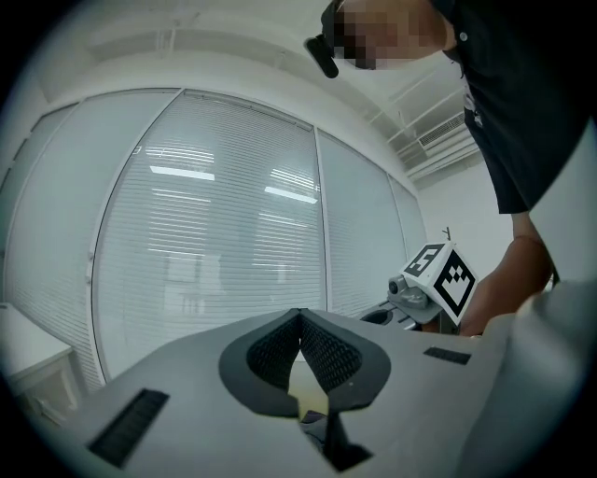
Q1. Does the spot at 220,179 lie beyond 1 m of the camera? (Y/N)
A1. N

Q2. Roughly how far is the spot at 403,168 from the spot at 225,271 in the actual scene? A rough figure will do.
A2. roughly 308 cm

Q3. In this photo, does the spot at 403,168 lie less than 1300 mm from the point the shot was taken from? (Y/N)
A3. N

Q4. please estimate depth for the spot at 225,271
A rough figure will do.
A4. About 52 cm.

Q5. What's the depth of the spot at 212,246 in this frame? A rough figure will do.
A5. 51 cm from the camera.

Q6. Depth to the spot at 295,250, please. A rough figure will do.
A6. Estimated at 68 cm.

